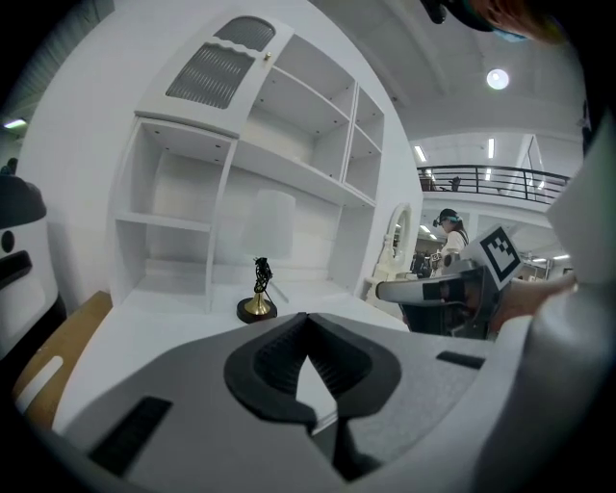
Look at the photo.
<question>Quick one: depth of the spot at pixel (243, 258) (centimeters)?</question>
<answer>62.8 cm, roughly.</answer>
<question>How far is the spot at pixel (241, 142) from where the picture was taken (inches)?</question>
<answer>The spot at pixel (241, 142) sits about 12.7 in away.</answer>
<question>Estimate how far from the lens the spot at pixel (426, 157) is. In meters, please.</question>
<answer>I'd estimate 3.333 m.</answer>
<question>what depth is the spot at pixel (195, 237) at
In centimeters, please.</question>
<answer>Around 49.3 cm.</answer>
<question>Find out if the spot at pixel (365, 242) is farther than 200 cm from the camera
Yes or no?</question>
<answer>No</answer>
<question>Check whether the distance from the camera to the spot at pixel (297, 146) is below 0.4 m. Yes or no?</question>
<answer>No</answer>
